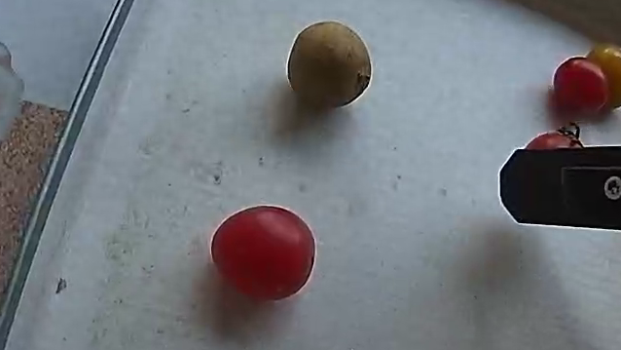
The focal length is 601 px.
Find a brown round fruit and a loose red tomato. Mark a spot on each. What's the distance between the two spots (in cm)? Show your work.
Brown round fruit: pixel (329, 63), depth ~ 15.0 cm
Loose red tomato: pixel (263, 252), depth ~ 13.5 cm
Gap across the image ~ 5.3 cm
Depth gap = 15.0 - 13.5 = 1.5 cm
Straight-line distance = sqrt(gap across the image**2 + depth gap**2) = sqrt(5.3**2 + 1.5**2) = 5.5 cm
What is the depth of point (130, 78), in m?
0.169
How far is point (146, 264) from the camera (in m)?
0.151
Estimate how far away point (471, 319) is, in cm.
15.5
